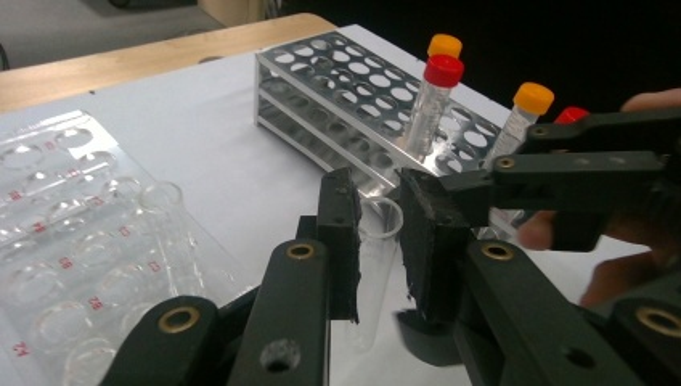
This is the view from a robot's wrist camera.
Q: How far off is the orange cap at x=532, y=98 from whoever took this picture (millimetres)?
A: Approx. 214 mm.
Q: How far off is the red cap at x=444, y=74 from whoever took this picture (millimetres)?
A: Approx. 195 mm.
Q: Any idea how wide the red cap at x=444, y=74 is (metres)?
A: Approx. 0.021 m.
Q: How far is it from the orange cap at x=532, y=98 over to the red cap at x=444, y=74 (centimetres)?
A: Approx. 6.4 cm.
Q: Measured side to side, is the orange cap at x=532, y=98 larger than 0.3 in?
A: Yes.
